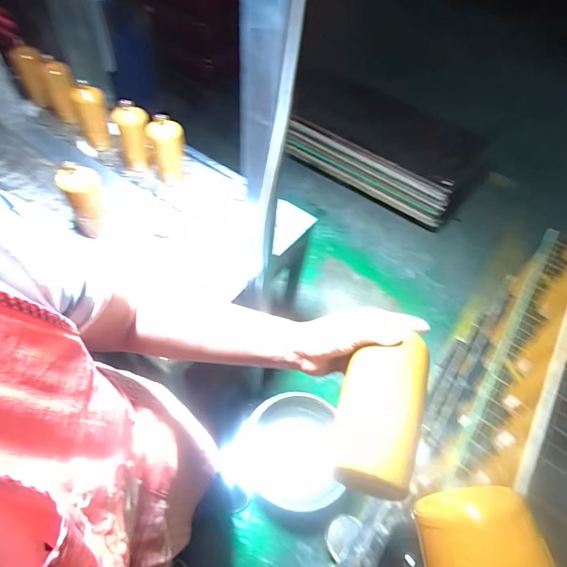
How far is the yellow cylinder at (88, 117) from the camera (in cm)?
109.5
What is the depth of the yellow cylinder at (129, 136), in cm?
104.8
